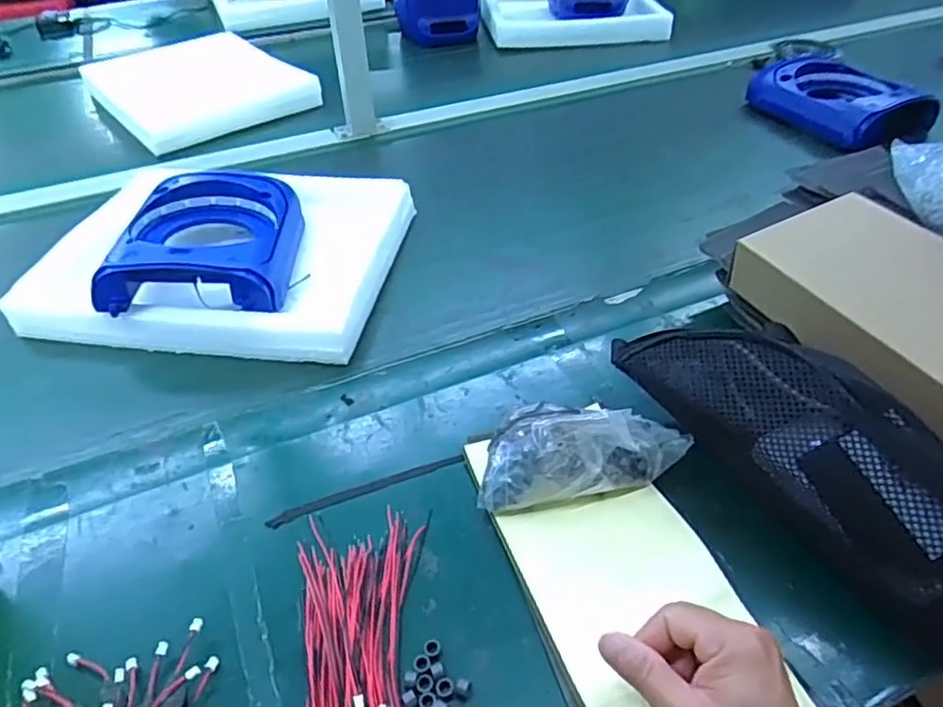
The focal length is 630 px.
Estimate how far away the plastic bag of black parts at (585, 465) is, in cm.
47.4
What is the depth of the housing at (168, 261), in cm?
66.8
